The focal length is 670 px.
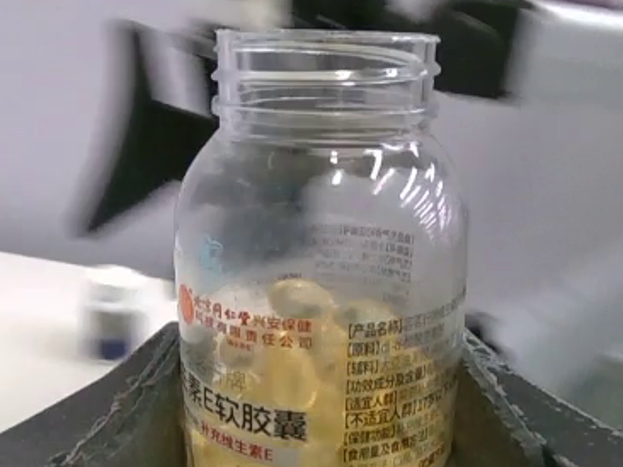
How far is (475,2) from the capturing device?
1.238 feet

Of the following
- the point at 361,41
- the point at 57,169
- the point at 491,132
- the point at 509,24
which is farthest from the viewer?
the point at 57,169

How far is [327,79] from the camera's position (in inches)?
3.77

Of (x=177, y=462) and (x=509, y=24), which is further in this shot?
(x=509, y=24)

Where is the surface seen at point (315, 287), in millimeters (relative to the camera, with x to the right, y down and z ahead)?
(1, 8, 97)

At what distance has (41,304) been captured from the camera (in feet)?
2.38

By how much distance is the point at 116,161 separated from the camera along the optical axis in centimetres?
38.3

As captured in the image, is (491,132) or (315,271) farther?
(491,132)

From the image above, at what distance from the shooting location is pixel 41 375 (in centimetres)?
62.0

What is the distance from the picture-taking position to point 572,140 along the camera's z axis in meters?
0.74

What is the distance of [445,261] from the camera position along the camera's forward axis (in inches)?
4.13

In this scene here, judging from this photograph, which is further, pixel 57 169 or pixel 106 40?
pixel 57 169

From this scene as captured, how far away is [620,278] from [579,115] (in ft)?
1.07

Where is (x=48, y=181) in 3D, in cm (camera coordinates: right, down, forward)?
(-32.4, -6.3, 82.8)

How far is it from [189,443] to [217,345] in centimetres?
2.5

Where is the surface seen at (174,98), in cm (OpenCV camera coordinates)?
(-7.9, -7.8, 38.9)

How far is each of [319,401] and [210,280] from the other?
0.03 metres

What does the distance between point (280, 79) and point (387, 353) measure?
0.04 meters

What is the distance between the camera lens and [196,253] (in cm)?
10.4

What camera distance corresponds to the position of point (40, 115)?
0.80 metres

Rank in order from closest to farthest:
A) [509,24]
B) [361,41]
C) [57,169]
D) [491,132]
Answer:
1. [361,41]
2. [509,24]
3. [491,132]
4. [57,169]

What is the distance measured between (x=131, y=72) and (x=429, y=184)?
31.5 centimetres

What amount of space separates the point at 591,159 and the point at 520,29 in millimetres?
419
